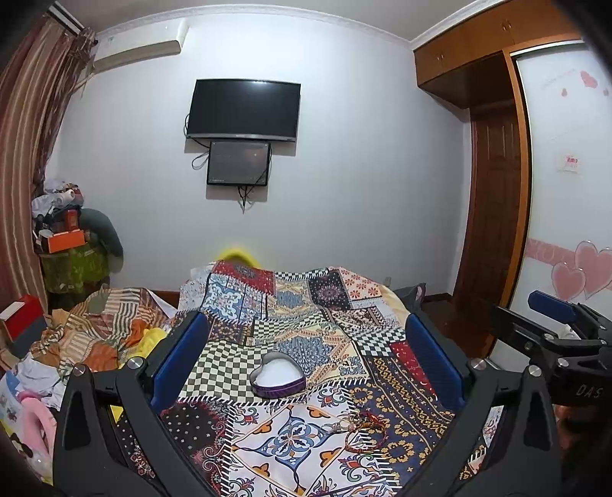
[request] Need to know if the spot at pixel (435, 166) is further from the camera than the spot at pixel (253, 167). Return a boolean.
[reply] True
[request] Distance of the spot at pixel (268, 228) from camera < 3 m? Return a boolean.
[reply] True
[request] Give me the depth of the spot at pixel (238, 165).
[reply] ~1.39 m
